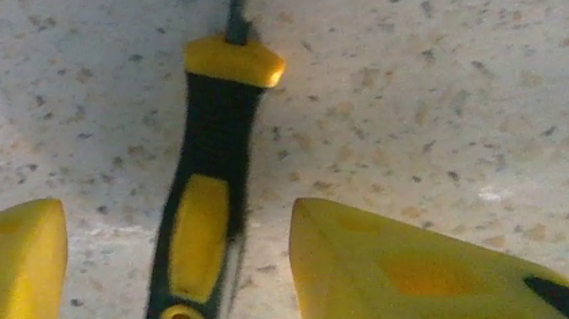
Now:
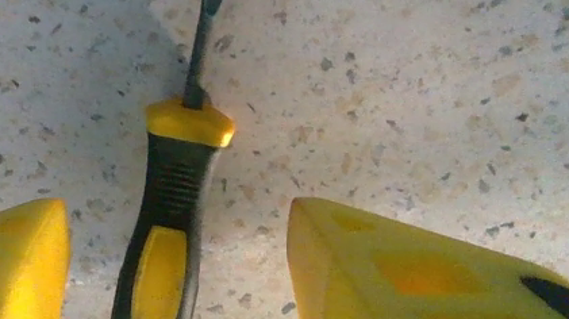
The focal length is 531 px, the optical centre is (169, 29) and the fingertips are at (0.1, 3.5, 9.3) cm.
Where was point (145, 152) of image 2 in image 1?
[186, 94]
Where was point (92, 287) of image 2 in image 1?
[135, 238]
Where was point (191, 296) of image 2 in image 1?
[235, 253]
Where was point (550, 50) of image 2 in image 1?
out of view
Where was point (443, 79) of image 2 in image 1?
[549, 10]
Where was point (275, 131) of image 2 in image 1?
[334, 74]
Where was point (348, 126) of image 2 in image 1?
[423, 68]
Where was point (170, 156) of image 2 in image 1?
[212, 97]
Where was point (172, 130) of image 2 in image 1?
[213, 69]
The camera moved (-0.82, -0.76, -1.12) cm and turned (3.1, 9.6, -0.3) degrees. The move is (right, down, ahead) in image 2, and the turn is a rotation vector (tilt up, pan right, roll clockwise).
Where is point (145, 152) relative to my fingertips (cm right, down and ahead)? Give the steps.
Same point in image 1: (186, 94)
Lens distortion: small
Without the rotation = (186, 94) rotated by (-3.1, -9.6, 0.3) degrees = (96, 124)
Parallax in x = 96 - 145 = -49 px
Pixels from centre = 96 - 169 = -73 px
Depth = (focal length * move right - pixels from centre * move ahead) / parallax = (531 * (-0.82) - (-73) * (-1.12)) / (-49) = (-435.42 - 81.76) / (-49) = -517.18 / (-49) = 10.6 cm
Right of the camera = (x - centre x) * depth / focal length = (145 - 169) * 10.6 / 531 = -0.5 cm
Down from the camera = (y - centre y) * depth / focal length = (152 - 29) * 10.6 / 531 = 2.5 cm
From the fingertips = (right, down, depth) - fingertips = (-0.5, 2.5, 10.6) - (0.1, 3.5, 9.3) = (-0.6, -1.0, 1.3) cm
Between the fingers? no
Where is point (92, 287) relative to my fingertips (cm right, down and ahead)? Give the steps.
Same point in image 1: (135, 238)
Lens distortion: small
Without the rotation = (135, 238) rotated by (-3.1, -9.6, 0.3) degrees = (41, 278)
Parallax in x = 41 - 92 = -51 px
Pixels from centre = 41 - 169 = -128 px
Depth = (focal length * move right - pixels from centre * move ahead) / parallax = (531 * (-0.82) - (-128) * (-1.12)) / (-51) = (-435.42 - 143.36) / (-51) = -578.78 / (-51) = 11.3 cm
Right of the camera = (x - centre x) * depth / focal length = (92 - 169) * 11.3 / 531 = -1.6 cm
Down from the camera = (y - centre y) * depth / focal length = (287 - 29) * 11.3 / 531 = 5.5 cm
From the fingertips = (right, down, depth) - fingertips = (-1.6, 5.5, 11.3) - (0.1, 3.5, 9.3) = (-1.7, 2.0, 2.0) cm
Between the fingers? no
